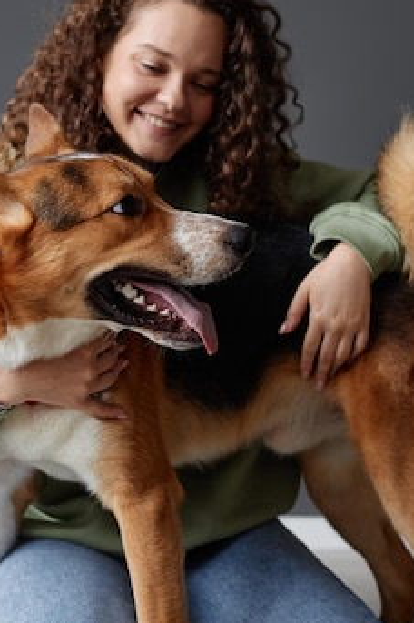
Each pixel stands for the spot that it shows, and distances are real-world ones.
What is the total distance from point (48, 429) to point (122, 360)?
0.50 ft

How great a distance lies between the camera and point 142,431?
6.65ft

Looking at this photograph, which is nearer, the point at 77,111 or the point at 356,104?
the point at 77,111

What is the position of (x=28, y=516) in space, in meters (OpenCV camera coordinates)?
(-0.31, 0.35, 2.30)

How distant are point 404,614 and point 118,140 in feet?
3.46

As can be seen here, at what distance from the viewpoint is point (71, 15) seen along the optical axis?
2.33 metres

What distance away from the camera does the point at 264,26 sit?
2.38m

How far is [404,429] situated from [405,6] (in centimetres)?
178

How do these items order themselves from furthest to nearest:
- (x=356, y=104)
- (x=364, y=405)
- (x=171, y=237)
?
(x=356, y=104), (x=364, y=405), (x=171, y=237)

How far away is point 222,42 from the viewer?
2298 millimetres

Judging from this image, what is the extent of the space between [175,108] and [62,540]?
75 cm

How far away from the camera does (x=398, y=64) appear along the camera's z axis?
3629 mm

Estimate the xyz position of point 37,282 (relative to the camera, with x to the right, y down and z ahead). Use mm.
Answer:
(-234, -40, 1848)

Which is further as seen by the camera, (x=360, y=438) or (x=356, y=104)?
(x=356, y=104)

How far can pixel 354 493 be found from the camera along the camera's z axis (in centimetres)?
255

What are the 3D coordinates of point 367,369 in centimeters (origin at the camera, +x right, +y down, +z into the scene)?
(26, 9, 220)

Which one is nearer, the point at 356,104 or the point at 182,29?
the point at 182,29

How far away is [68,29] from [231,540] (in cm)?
94

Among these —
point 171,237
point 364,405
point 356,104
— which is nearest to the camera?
point 171,237

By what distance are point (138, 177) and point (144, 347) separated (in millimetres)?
328

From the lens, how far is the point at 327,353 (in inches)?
86.5

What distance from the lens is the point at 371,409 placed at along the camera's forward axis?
2.19 m

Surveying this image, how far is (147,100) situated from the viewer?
223cm
